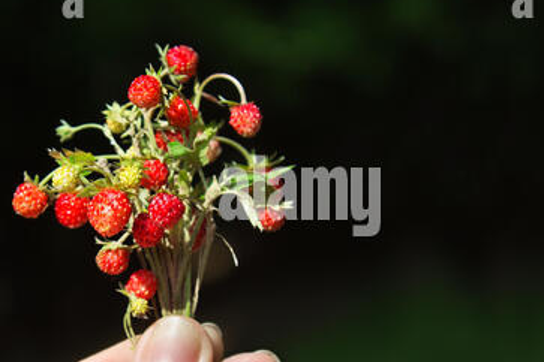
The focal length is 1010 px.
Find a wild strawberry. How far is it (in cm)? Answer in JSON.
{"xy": [110, 211], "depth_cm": 26.8}
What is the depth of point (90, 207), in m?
0.273
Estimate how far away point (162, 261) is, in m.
0.295
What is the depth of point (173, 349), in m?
0.274
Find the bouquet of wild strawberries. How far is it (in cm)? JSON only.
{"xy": [158, 186], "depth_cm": 27.8}
